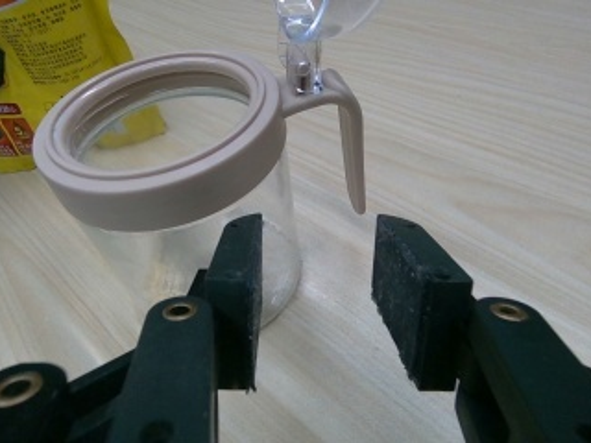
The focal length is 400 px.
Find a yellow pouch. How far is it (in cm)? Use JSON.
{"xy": [60, 41], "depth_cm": 22.1}
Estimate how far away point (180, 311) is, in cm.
7.2
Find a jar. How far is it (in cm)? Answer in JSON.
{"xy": [156, 189], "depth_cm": 10.2}
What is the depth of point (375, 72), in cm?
30.9
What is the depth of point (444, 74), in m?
0.30
